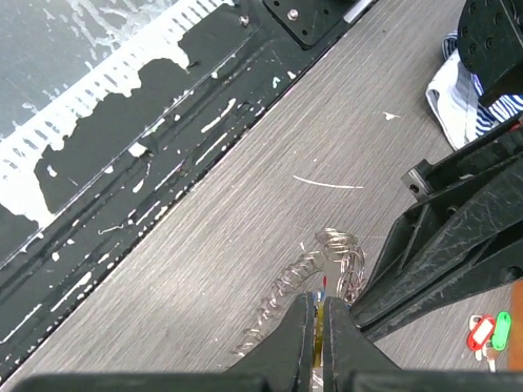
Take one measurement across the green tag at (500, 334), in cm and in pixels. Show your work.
Physical size ≈ 4.9 cm
Edges: (496, 350), (506, 312)
Size in pixels = sqrt((506 - 496)^2 + (350 - 312)^2) = 39 px
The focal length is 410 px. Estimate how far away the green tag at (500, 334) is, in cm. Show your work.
Distance = focal length * physical size / size in pixels = 410 * 4.9 / 39 = 51.5 cm
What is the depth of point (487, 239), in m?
0.183
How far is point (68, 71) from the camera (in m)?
0.356
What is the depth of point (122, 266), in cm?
35.7
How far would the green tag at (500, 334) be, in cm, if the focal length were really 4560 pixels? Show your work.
Distance = focal length * physical size / size in pixels = 4560 * 4.9 / 39 = 572.9 cm
